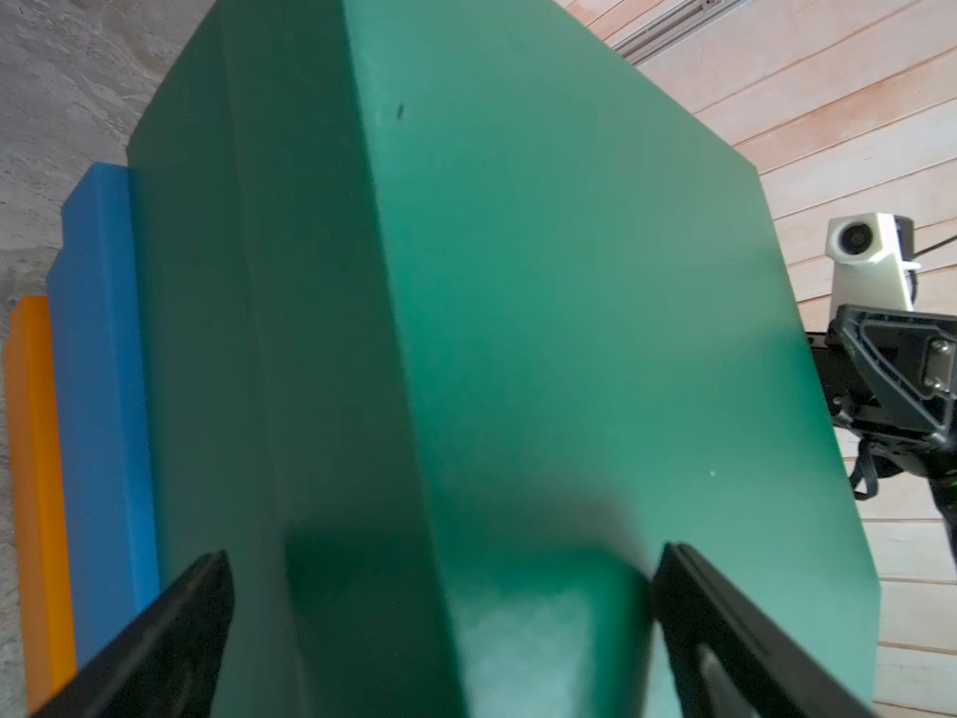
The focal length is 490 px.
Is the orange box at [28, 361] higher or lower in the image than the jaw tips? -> Higher.
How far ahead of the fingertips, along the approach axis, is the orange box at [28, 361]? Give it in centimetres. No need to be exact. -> 13 cm.
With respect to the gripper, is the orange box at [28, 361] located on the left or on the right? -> Left.
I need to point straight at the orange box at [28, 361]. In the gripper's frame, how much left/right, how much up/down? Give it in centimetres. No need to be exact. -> 20 cm left, 4 cm down.
